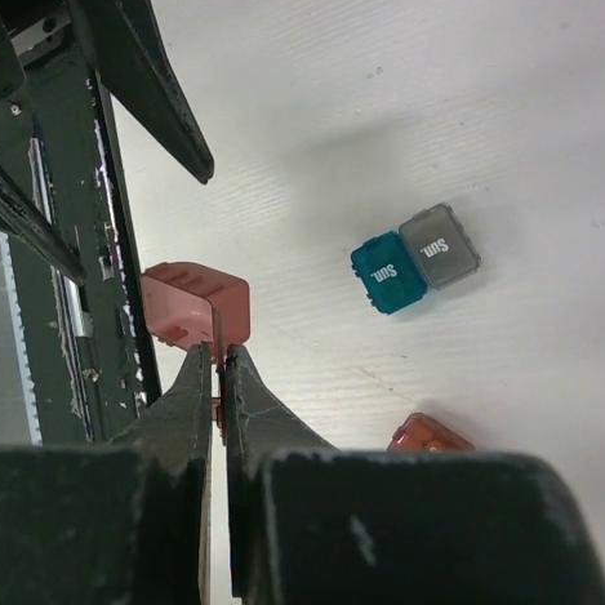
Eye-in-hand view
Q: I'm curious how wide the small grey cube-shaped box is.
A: That'd be about 2.7 cm.
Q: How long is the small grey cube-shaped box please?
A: It's 3.9 cm long.
